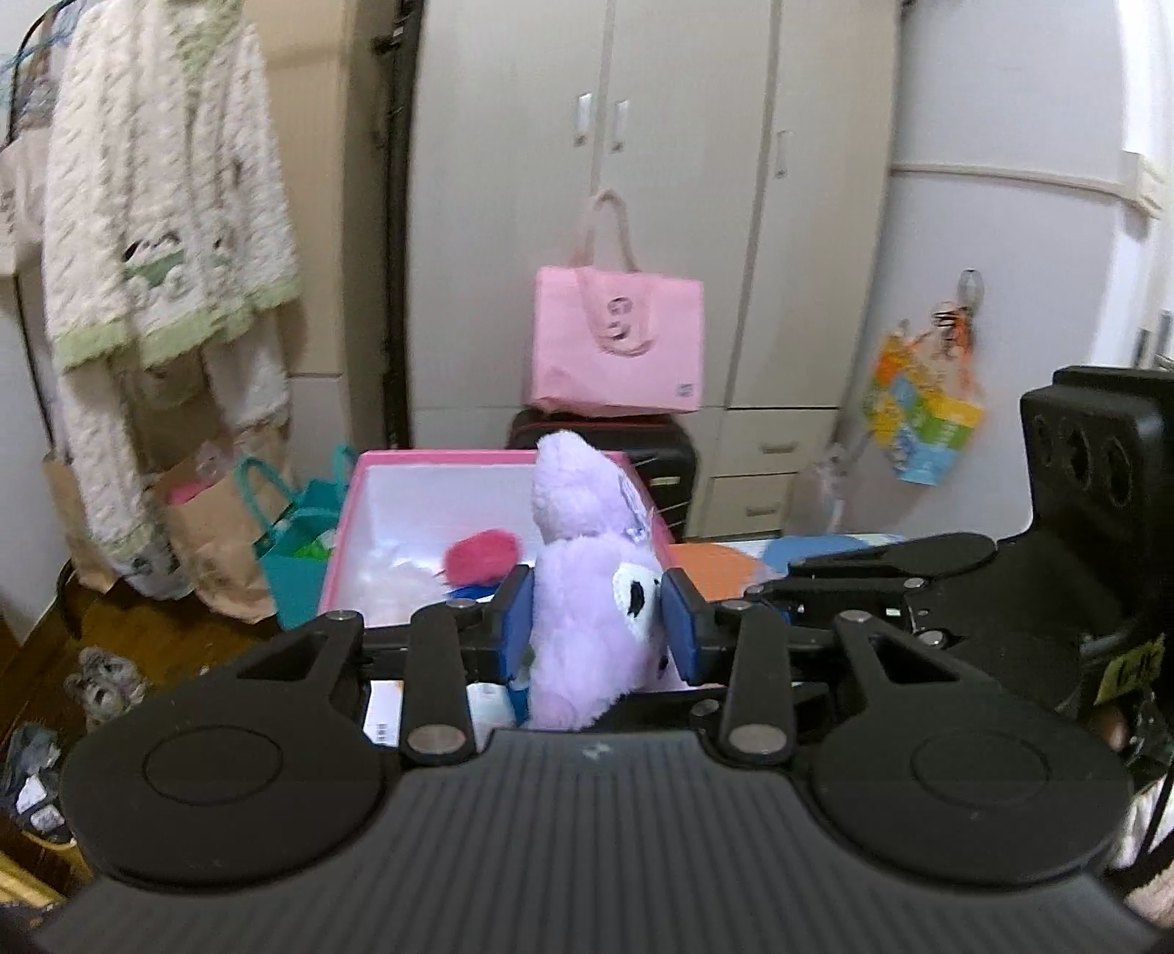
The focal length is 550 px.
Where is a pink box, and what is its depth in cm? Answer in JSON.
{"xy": [422, 501], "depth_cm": 41.8}
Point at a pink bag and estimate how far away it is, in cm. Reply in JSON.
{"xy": [617, 339], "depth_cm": 98.4}
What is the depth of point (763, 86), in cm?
89.9
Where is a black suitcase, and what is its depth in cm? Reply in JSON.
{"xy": [654, 442], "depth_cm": 101.3}
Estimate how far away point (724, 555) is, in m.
0.510
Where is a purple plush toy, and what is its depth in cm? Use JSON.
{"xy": [596, 637], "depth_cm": 13.5}
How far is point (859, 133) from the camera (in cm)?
97.5
